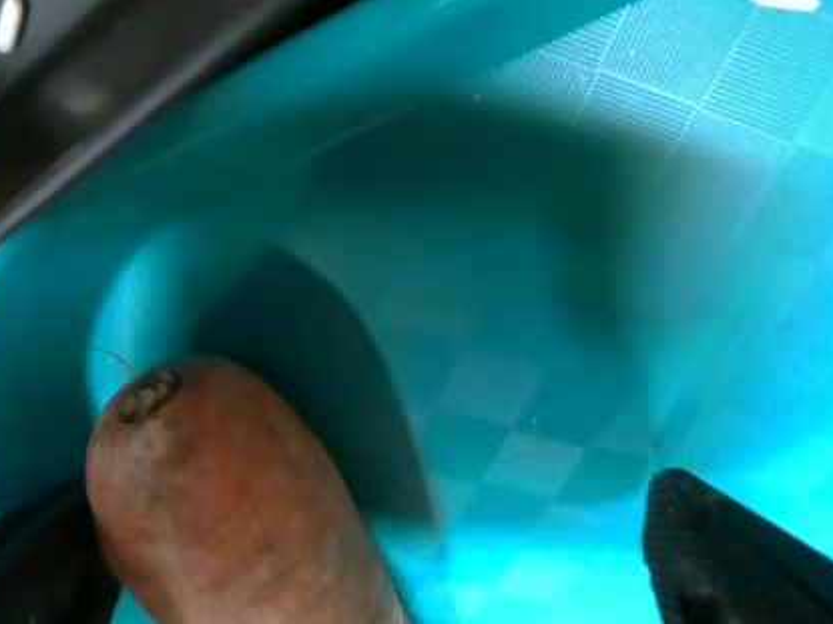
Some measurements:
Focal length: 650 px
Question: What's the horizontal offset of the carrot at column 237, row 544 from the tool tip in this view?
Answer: left: 17 mm

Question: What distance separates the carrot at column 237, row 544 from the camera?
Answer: 75 mm

